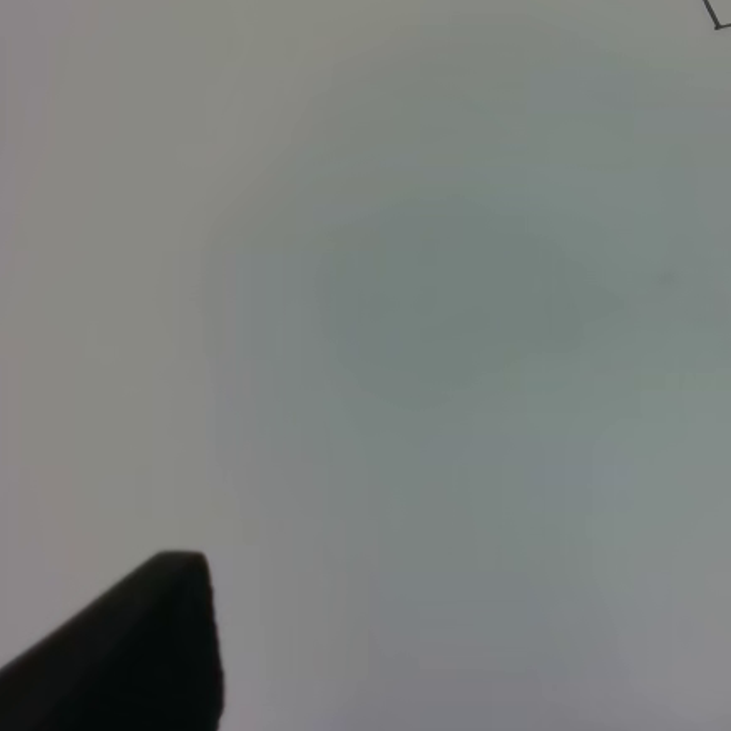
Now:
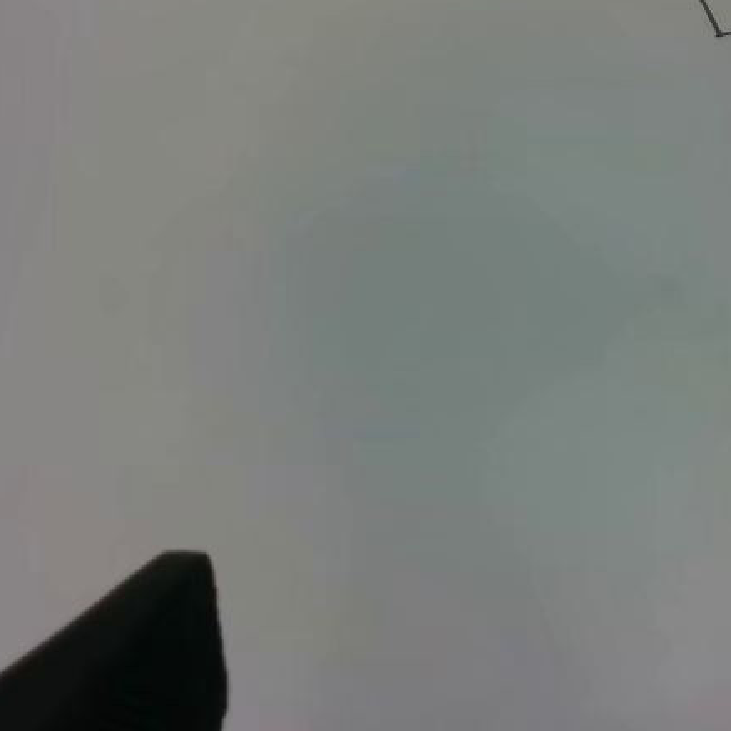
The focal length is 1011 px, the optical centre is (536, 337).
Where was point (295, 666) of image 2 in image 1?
[299, 652]
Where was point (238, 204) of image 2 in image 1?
[240, 196]
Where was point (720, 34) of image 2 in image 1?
[718, 26]
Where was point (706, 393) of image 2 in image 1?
[705, 383]
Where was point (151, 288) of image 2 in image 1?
[154, 279]
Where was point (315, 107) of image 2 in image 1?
[316, 100]
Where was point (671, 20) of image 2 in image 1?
[671, 13]
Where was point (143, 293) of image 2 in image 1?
[146, 284]
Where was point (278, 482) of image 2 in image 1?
[281, 471]
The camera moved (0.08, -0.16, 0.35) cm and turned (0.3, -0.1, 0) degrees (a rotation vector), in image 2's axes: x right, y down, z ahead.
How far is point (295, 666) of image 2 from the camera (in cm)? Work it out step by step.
In image 1: (299, 652)
Lens distortion: small
Corrected for the turn = (299, 652) rotated by (-0.3, 0.1, 0) degrees = (300, 658)
Shift in y = 658 - 666 = -8 px, too small to triangulate
Estimated depth ≈ 34.7 cm
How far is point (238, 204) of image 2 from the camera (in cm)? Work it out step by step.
In image 1: (240, 196)
Lens distortion: small
Corrected for the turn = (240, 196) rotated by (-0.3, 0.1, 0) degrees = (242, 201)
Shift in x = 242 - 238 = 4 px, too small to triangulate
Estimated depth ≈ 46.6 cm
